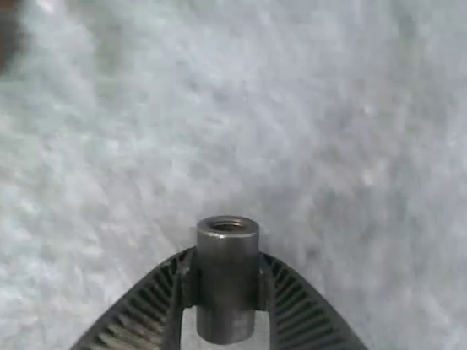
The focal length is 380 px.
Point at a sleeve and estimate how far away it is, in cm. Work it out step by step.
Position in the image: (227, 284)
Edge pixels: (228, 216), (230, 343)
Size in the image = sqrt((230 - 228)^2 + (343 - 216)^2) = 127 px
Real size ≈ 3.9 cm
Distance from the camera = focal length * real size / size in the image = 380 * 3.9 / 127 = 11.7 cm
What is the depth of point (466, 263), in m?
0.139
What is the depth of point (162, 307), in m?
0.098
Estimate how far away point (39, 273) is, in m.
0.121
